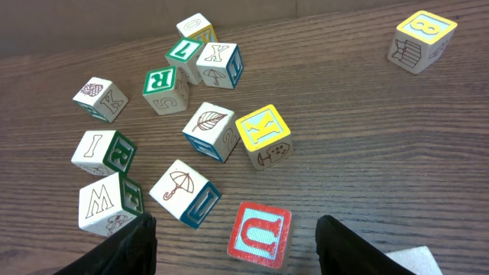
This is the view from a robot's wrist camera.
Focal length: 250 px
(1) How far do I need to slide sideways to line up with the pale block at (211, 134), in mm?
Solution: Left 22mm.
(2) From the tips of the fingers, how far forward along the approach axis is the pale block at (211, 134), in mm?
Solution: About 87mm.
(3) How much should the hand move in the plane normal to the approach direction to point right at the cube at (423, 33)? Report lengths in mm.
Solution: Right 131mm; up 65mm.
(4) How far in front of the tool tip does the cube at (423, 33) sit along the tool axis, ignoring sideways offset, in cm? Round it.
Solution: About 12cm.
